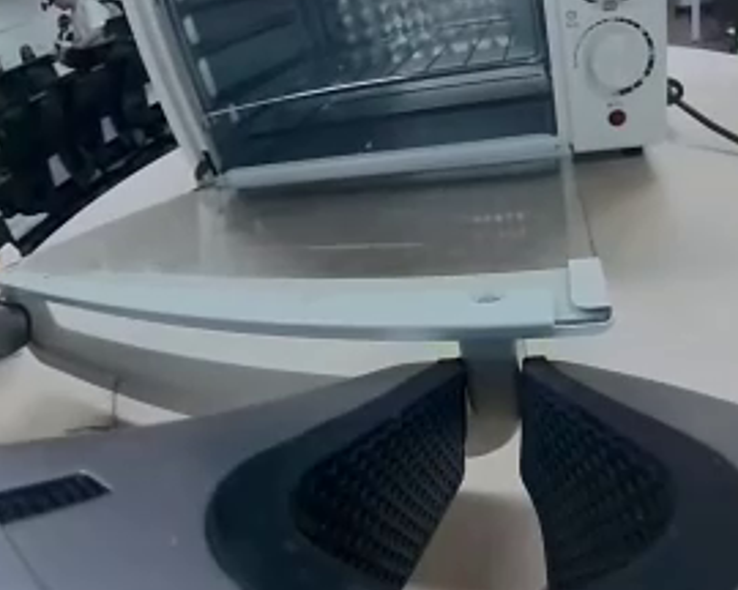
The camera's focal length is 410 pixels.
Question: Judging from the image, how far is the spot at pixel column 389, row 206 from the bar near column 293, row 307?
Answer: 21.3 centimetres

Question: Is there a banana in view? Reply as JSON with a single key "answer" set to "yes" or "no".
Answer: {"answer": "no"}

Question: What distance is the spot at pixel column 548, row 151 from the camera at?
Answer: 26.4 centimetres

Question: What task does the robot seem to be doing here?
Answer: The gripper seems to be opening or closing the door of a toaster oven by its handle.

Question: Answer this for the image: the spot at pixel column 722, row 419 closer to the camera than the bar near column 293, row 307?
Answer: yep

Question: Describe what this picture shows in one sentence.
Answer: A gripper with dark textured fingers is at the handle of a white toaster oven's lowered glass door, with the oven standing on a pale table.

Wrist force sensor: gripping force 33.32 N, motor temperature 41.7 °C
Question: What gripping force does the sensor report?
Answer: 33.32 N

